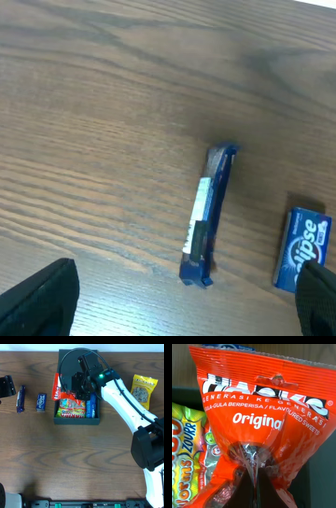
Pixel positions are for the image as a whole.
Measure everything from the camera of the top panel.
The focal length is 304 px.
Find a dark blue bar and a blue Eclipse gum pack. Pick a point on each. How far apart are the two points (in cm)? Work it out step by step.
Dark blue bar: at (206, 215), depth ≈ 27.5 cm
Blue Eclipse gum pack: at (302, 250), depth ≈ 27.7 cm
Gap in the image plane ≈ 9.4 cm
Depth gap = 27.7 − 27.5 = 0.2 cm
Total distance = √(gap in the image plane² + depth gap²) = √(9.4² + 0.2²) = 9.4 cm
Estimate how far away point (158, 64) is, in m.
0.349
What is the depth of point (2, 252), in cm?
29.4
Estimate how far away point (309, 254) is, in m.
0.276
